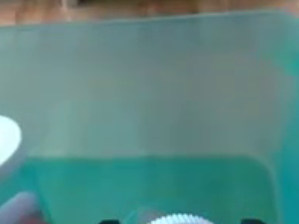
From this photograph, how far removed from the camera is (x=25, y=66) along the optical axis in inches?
7.65

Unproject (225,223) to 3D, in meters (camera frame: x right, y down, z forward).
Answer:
(0.030, 0.044, 0.193)

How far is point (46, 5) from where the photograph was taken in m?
0.341

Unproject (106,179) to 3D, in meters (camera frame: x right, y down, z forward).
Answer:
(-0.019, 0.029, 0.214)

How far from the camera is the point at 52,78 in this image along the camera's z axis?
0.197m

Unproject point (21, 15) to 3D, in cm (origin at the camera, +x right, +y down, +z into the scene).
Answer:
(-8.5, -6.3, 33.5)

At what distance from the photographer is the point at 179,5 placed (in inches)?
12.62

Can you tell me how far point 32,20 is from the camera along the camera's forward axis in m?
0.328

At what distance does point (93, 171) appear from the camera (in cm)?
21.7

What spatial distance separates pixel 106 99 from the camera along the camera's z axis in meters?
0.202

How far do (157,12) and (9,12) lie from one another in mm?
102

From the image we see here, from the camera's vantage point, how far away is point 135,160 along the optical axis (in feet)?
0.719

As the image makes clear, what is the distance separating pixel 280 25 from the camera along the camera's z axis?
183 millimetres
